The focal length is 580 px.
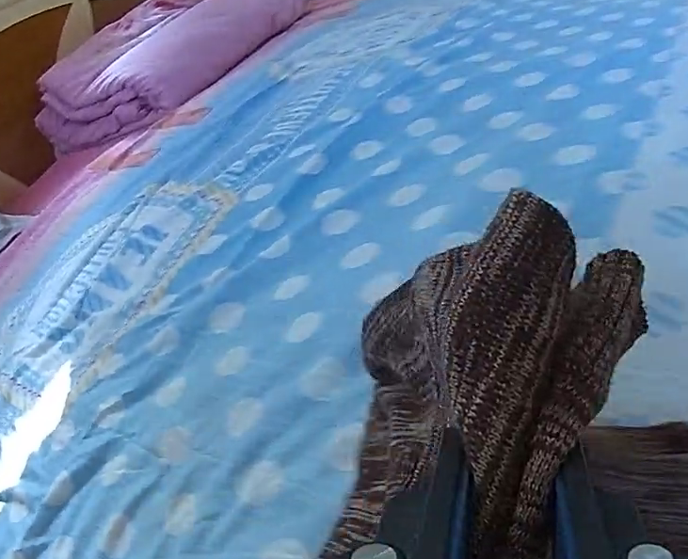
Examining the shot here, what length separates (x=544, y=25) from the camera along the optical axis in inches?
24.75

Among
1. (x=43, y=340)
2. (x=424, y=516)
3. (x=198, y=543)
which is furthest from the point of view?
(x=43, y=340)

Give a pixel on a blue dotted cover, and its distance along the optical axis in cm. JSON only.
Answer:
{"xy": [403, 175], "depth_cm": 47.3}

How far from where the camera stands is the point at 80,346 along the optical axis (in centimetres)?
49.9

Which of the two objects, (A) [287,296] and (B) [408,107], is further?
(B) [408,107]

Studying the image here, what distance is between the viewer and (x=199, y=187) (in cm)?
63.3

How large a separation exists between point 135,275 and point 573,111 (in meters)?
0.431

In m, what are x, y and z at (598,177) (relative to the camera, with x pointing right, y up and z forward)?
(0.167, 0.070, 0.356)

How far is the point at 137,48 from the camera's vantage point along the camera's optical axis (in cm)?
108.0

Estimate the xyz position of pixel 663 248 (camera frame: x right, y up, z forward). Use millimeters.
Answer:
(173, 18, 282)

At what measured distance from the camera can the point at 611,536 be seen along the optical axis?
0.073m

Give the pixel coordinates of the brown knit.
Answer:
[525,327]

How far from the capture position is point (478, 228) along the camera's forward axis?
36.8cm

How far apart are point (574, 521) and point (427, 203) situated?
14.17 inches

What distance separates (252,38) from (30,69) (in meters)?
0.556

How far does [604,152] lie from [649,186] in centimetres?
5.8

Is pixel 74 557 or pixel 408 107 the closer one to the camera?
pixel 74 557

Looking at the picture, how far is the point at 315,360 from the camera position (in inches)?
13.67

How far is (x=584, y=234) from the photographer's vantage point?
1.041ft
